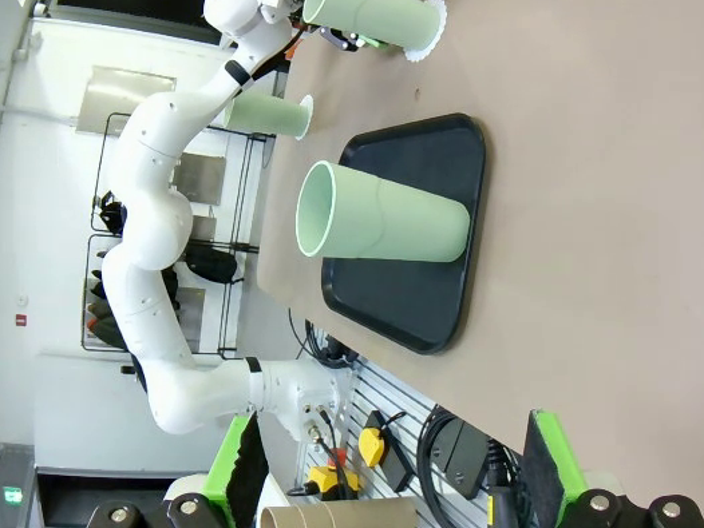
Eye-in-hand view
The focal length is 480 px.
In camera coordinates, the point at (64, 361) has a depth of 3.84 meters.
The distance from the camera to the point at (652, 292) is 0.30 meters.
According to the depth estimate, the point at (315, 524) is 0.64 meters from the camera.
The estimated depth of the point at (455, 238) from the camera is 0.47 meters.
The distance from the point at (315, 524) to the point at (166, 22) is 4.49 meters.
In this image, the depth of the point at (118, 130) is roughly 3.82 meters.
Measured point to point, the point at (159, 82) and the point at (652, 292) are 4.38 meters apart.
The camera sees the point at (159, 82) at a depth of 3.88 meters.
